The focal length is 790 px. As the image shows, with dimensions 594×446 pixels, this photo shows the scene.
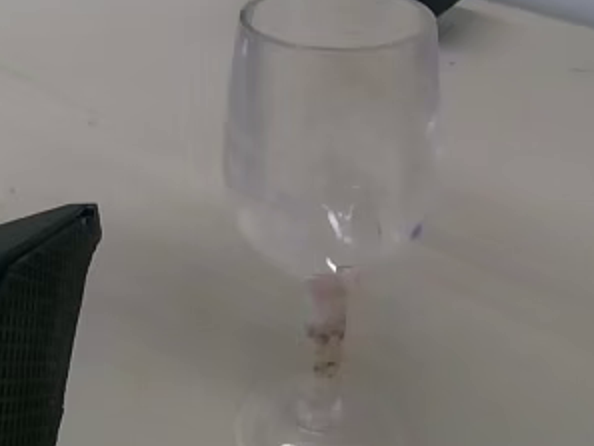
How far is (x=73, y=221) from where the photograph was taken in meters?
0.096

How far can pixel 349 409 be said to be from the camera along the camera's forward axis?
1.133 feet

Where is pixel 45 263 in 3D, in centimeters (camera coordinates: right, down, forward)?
(-2.7, 0.4, 8.5)

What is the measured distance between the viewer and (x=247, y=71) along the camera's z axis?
224 mm

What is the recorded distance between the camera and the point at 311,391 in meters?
0.352

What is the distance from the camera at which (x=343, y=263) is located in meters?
0.254

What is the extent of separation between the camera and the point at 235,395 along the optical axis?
350 millimetres

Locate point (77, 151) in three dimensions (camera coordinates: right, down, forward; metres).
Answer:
(-0.144, -0.048, 0.513)

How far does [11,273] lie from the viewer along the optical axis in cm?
7.6

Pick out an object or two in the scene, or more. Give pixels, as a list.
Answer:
- clear stemmed wine glass (325,275)

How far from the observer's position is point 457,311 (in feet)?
1.301
